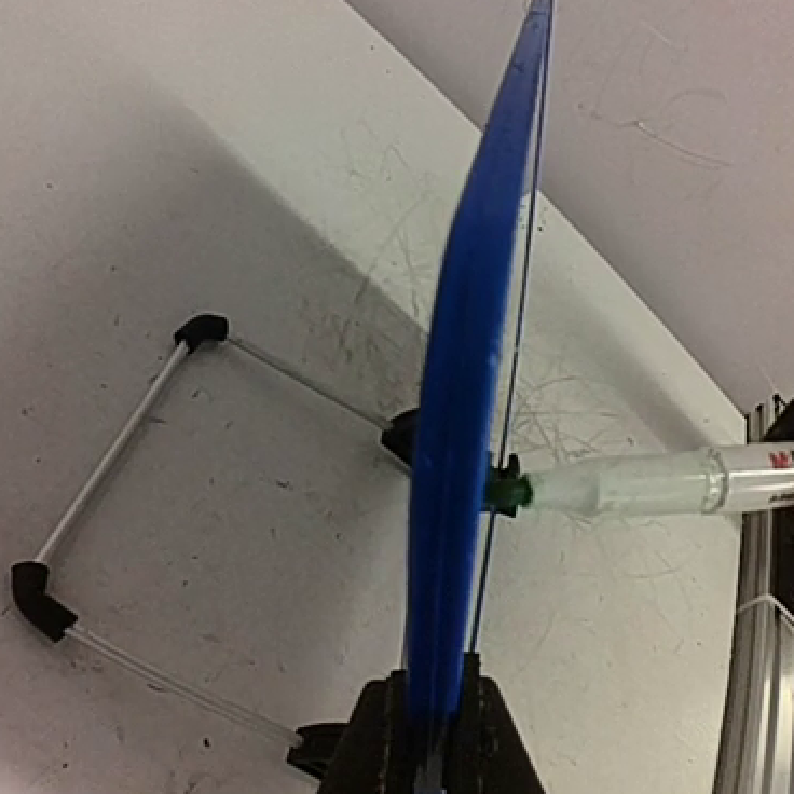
Prompt: What is the depth value of the marker at 715,480?
Response: 98 millimeters

Prompt: Could you work out how far sideways the hand needs to shift to line up with the marker at 715,480?
Response: Right by 39 millimeters

Prompt: According to the camera on the gripper, do we move up or down to point at the marker at 715,480?
Response: Up

